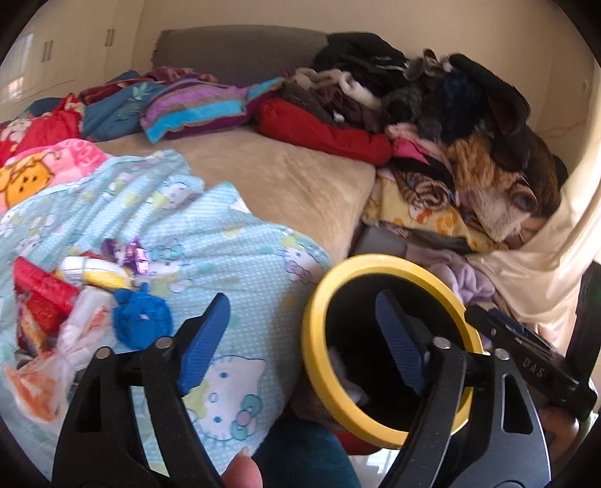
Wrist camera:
What is the distance between pixel [259, 386] and pixel [318, 327], measured point to point? Measure in cm.
8.6
What is the distance between pixel [241, 323] and pixel [245, 406], measured point to point? Measure in cm.
9.0
What is the distance between pixel [179, 164] and pixel [323, 166], measured point to point? Measure in cm.
39.4
